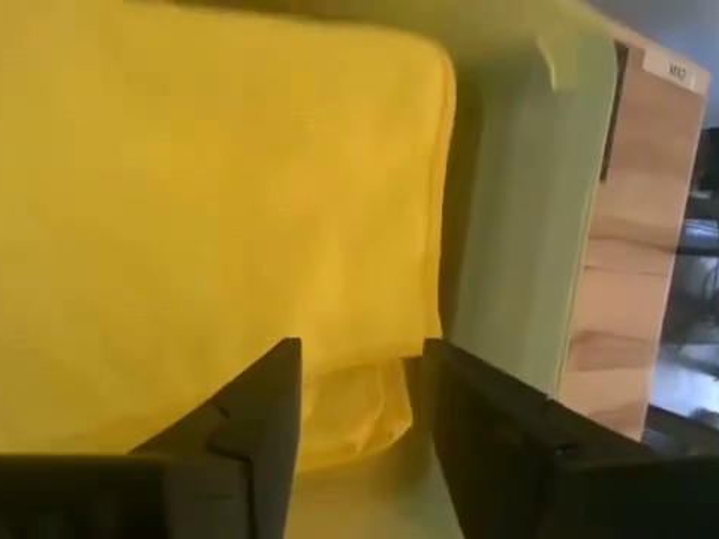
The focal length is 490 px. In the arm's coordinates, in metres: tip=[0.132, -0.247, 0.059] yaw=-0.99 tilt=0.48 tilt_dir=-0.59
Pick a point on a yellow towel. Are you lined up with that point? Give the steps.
Yellow towel: at (135, 225)
Where the gripper would land: (271, 299)
Offset right in the image ≈ -0.041 m
Offset up in the image ≈ 0.026 m
Image right, in the arm's axes = (cos(yaw), sin(yaw)) = (cos(-0.99), sin(-0.99)) = (0.549, -0.836)
Image up, in the arm's axes = (-sin(yaw), cos(yaw)) = (0.836, 0.549)
Move = offset right * image right + offset up * image up = -0.041 * (0.549, -0.836) + 0.026 * (0.836, 0.549) = (-0.001, 0.049) m
Target = tip + move = (0.132, -0.247) + (-0.001, 0.049) = (0.131, -0.198) m
Distance to move = sqrt((-0.001)^2 + 0.049^2) = 0.049 m
Lined up (within 0.02 m)? 0.049 >= 0.02, so no
